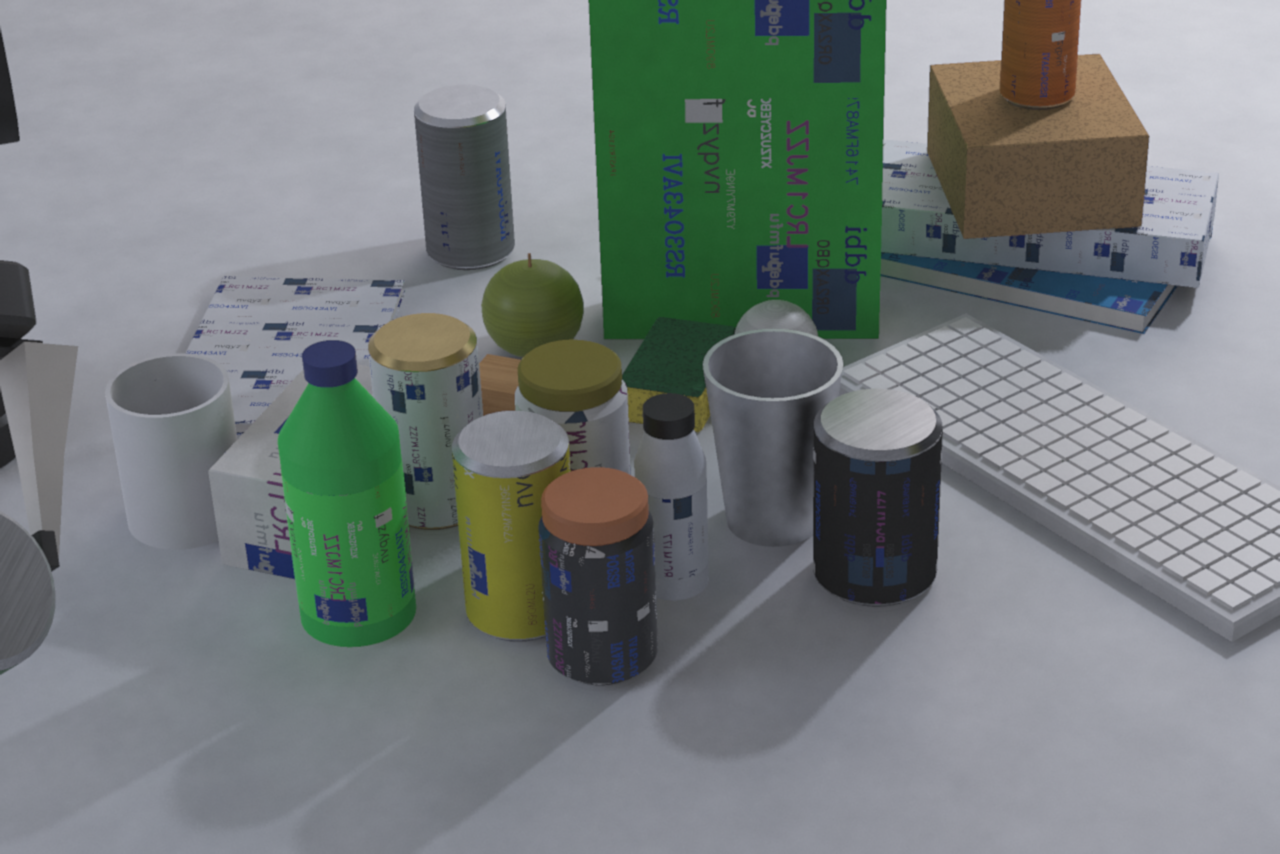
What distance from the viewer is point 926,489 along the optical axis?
1.423 metres

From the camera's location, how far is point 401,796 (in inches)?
52.38

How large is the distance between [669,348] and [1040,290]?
0.278 m

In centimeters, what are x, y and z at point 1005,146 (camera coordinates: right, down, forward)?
(24.9, -19.1, 168.9)

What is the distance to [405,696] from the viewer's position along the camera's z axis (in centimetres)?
140.3

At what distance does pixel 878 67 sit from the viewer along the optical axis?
1.609 meters

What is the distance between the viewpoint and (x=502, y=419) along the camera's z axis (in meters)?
1.418

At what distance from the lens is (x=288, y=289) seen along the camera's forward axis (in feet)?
5.858

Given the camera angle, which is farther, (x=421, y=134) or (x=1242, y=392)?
(x=421, y=134)

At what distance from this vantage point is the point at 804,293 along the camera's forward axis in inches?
66.99

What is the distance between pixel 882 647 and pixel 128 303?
66.5 cm

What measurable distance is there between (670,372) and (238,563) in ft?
1.023

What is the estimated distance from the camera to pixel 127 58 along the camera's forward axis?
2.163m

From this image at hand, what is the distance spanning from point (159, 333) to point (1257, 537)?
772 mm

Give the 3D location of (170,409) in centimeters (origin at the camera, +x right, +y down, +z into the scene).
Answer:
(-29.5, -1.1, 156.0)

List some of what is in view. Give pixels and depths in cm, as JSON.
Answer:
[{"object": "jar", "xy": [598, 576], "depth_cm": 135.7}]

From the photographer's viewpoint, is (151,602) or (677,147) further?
(677,147)
